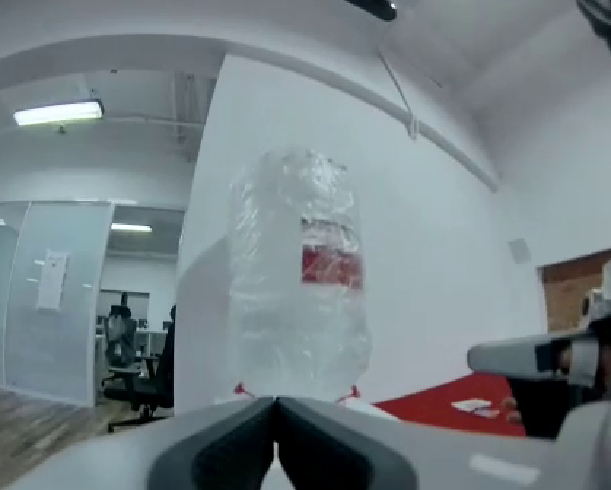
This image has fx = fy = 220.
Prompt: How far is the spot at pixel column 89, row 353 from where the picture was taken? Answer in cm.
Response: 145

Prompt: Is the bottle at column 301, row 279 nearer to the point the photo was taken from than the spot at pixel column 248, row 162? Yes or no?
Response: yes

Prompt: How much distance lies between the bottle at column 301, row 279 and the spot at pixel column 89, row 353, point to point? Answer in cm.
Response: 271

